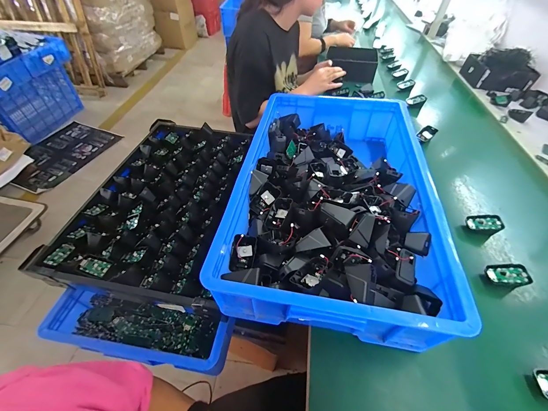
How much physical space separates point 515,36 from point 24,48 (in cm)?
297.1

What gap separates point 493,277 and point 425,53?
70.58 inches

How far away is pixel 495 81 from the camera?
1130mm

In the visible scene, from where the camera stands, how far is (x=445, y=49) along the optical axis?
4.579ft

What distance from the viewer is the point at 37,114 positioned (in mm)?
2051

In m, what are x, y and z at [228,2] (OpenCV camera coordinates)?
(-0.333, -1.476, 1.816)

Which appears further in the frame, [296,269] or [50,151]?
[50,151]

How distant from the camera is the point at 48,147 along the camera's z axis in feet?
6.546

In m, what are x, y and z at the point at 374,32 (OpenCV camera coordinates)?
(0.679, -1.171, 1.691)

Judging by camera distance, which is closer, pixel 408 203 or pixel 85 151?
pixel 408 203

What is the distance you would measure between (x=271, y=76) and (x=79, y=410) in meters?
0.952

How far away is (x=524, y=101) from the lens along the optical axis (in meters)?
1.068

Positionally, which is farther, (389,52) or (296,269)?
(389,52)

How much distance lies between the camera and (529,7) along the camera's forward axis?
123.0cm

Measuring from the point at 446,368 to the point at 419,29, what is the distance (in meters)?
2.193

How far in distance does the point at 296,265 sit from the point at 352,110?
0.562 meters

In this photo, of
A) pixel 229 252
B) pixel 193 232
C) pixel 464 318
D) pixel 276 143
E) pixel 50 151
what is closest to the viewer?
pixel 464 318

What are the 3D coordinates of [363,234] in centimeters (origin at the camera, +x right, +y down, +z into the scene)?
(16.4, 5.3, 45.8)

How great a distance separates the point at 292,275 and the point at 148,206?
0.499 m

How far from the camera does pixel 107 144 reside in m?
2.002

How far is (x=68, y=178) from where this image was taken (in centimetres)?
172.1

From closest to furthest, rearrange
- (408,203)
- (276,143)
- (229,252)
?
1. (229,252)
2. (408,203)
3. (276,143)

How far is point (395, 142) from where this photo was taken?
0.707 m
